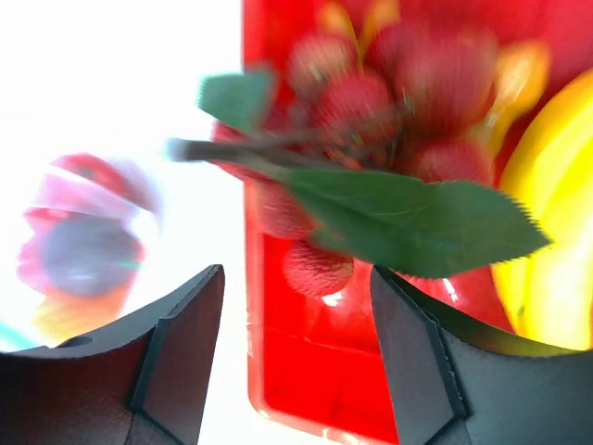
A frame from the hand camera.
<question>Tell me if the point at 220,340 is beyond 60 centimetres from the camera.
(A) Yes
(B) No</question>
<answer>B</answer>
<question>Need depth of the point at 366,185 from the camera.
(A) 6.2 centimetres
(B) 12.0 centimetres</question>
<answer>B</answer>
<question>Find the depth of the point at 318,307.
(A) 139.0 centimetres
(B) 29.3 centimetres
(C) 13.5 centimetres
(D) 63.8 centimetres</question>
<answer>B</answer>
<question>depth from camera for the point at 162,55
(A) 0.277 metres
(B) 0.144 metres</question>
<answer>A</answer>
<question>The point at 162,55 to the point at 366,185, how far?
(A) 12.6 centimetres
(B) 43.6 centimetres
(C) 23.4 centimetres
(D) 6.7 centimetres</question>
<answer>C</answer>
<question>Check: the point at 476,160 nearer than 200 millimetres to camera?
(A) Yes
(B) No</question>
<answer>A</answer>
